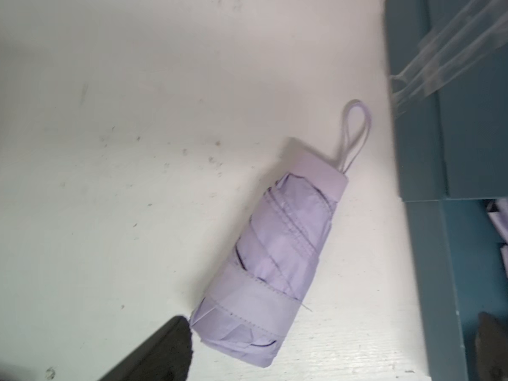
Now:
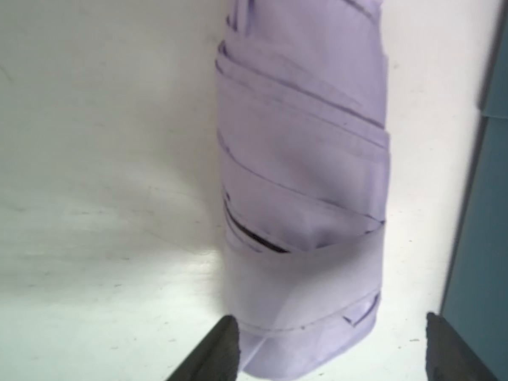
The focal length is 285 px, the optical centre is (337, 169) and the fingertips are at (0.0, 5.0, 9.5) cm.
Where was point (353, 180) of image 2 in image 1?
[289, 260]
